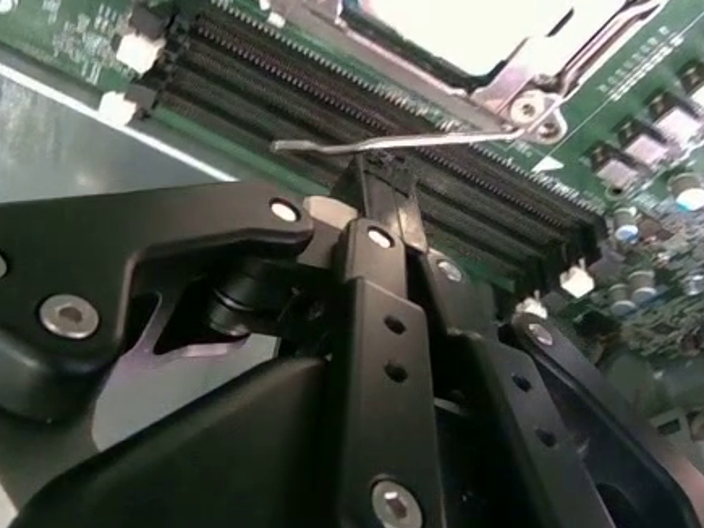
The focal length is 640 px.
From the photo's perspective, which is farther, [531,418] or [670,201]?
[670,201]

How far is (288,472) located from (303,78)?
123mm

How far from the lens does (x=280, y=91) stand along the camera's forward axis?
17.5 centimetres

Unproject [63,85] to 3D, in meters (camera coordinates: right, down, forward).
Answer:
(-0.085, -0.053, 0.182)

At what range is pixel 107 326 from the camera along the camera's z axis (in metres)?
0.074

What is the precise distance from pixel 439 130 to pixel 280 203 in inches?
3.01

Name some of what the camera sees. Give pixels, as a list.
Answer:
- thin silver wire locking lever (460, 136)

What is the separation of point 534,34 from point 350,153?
6.2 cm

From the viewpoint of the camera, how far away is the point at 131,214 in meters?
0.094

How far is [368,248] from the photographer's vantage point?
0.394 ft

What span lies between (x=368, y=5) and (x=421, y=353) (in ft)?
0.301

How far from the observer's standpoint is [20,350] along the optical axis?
0.066 m

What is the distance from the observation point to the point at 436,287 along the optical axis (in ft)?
0.398

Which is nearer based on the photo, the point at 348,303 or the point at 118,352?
the point at 118,352

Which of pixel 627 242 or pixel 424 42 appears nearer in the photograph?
pixel 424 42

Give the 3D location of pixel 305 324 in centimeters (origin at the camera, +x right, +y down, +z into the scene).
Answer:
(-0.8, 1.1, 11.3)

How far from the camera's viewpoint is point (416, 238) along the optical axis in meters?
0.139

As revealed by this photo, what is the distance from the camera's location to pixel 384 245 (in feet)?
0.412
